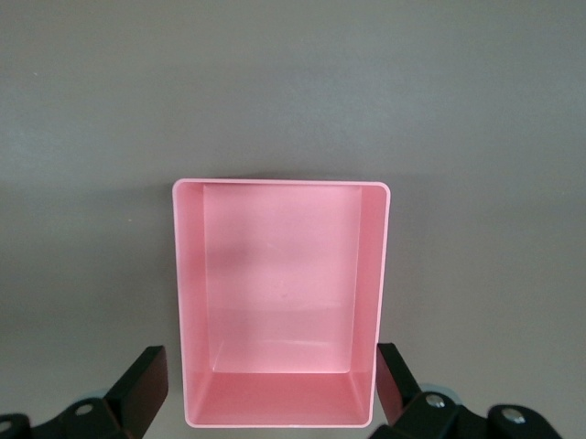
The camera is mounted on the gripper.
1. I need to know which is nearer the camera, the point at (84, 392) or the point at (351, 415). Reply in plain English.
Of the point at (351, 415) and the point at (84, 392), the one nearer the lens is the point at (351, 415).
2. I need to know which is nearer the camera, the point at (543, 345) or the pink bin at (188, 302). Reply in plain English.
Of the pink bin at (188, 302) and the point at (543, 345), the one nearer the lens is the pink bin at (188, 302).
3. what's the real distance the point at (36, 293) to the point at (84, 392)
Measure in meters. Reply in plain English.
In the real scene, the point at (36, 293) and the point at (84, 392) are separated by 0.174 meters, point to point.
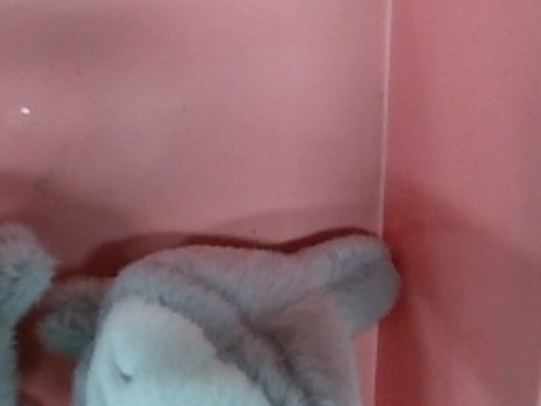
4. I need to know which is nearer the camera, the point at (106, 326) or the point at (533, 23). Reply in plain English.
Of the point at (533, 23) and the point at (106, 326), the one nearer the lens is the point at (533, 23).
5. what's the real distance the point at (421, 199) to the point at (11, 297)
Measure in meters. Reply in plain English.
In the real scene, the point at (421, 199) and the point at (11, 297) are separated by 0.114 meters, point to point.
